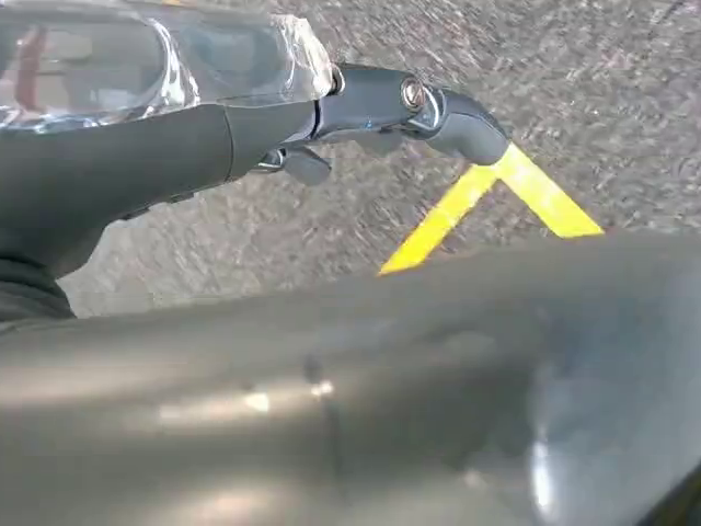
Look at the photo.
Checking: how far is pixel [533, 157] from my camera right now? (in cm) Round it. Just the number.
54
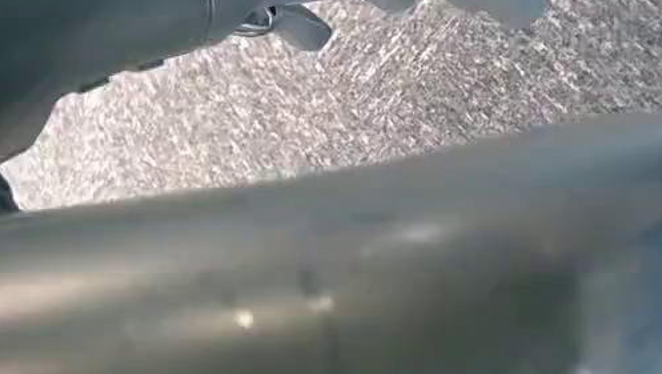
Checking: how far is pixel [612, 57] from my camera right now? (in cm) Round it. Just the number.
50
